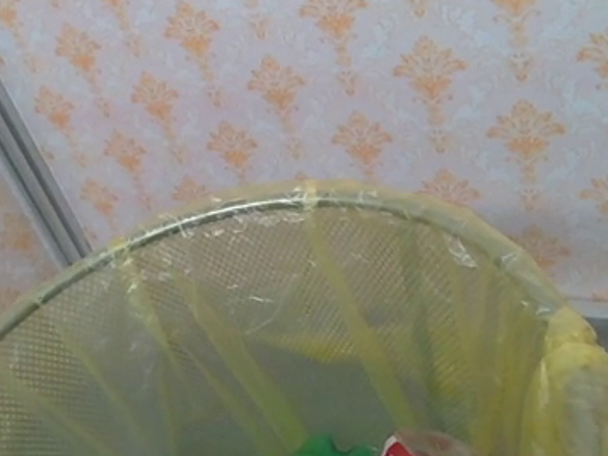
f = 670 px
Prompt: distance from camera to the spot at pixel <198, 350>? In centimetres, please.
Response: Approximately 36.0 cm.

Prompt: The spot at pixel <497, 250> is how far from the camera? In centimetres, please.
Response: Roughly 25.3 cm.

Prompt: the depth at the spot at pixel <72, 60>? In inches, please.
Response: Looks like 27.3 in.

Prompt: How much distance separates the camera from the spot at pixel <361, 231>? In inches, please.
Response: It's 12.4 in away.

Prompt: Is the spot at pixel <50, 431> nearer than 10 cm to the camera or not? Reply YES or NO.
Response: NO

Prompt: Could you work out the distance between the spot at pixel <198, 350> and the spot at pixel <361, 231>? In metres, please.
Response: Looks like 0.116 m.

